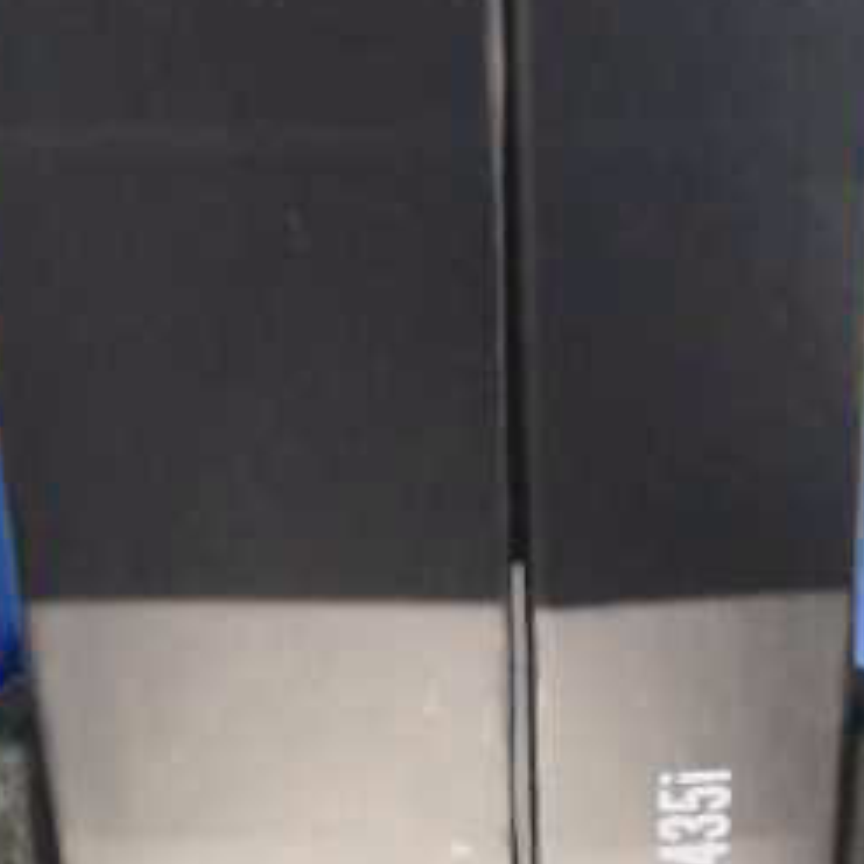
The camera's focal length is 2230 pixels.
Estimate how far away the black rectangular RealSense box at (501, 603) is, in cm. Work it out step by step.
True span ≈ 5.1 cm
Edge pixels: (26, 603), (848, 603)
Span in the image = 848 - 26 = 822 px
Distance = focal length × true span / span in the image = 2230 × 5.1 / 822 = 13.8 cm
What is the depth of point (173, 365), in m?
0.132
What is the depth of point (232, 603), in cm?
13.9
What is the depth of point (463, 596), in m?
0.139
